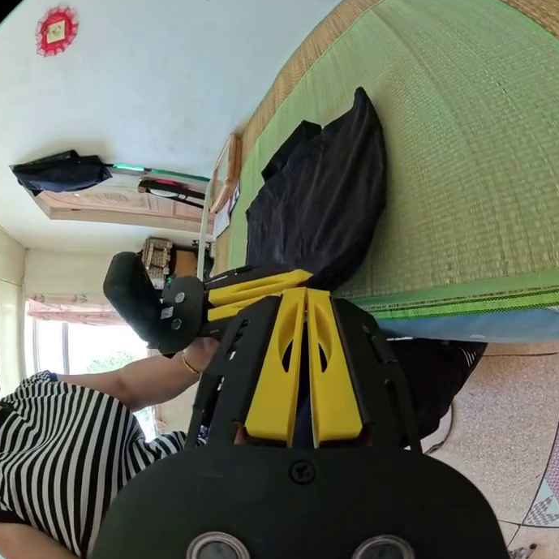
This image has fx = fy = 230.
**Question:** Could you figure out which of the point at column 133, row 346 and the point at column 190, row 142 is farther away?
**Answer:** the point at column 133, row 346

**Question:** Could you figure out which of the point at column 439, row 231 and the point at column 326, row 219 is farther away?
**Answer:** the point at column 326, row 219

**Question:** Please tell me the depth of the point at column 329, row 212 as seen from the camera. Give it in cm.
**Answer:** approx. 35.6 cm

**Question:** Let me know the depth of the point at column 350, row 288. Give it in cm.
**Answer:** approx. 32.4 cm

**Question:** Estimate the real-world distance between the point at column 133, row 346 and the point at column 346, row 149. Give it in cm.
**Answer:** approx. 330.1 cm

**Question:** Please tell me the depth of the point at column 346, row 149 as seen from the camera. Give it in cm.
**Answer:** approx. 34.2 cm

